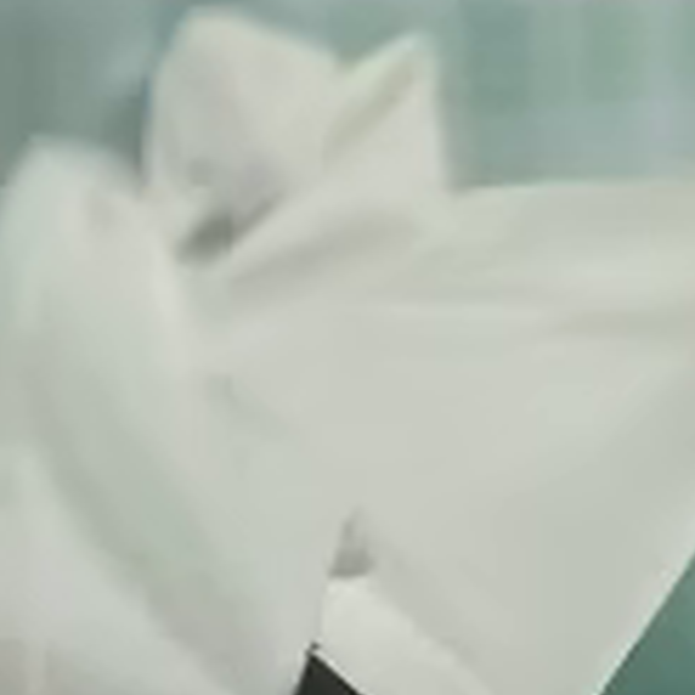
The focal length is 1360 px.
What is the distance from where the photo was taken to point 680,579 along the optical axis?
0.627 metres

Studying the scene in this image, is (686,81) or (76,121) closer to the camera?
(76,121)

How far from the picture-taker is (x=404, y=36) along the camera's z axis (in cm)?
49.7

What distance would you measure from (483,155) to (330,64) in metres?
0.088

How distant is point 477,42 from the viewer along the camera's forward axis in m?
0.527

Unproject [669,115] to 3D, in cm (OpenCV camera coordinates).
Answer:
(14.3, -10.3, 62.6)

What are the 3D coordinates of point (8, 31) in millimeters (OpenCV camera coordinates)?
(-93, -86, 377)

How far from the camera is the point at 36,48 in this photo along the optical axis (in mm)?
384

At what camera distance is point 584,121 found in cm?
57.9

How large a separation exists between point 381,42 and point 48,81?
5.66 inches

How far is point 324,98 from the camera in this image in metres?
0.455

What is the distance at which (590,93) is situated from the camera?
22.97 inches

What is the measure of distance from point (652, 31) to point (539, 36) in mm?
89

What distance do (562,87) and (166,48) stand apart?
0.208 meters

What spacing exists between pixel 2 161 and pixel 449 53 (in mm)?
202

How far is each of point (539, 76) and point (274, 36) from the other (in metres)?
0.149

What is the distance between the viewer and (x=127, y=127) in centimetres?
40.5

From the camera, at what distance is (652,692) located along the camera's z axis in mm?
608

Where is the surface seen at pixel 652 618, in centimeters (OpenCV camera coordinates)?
(13.7, 12.2, 60.9)
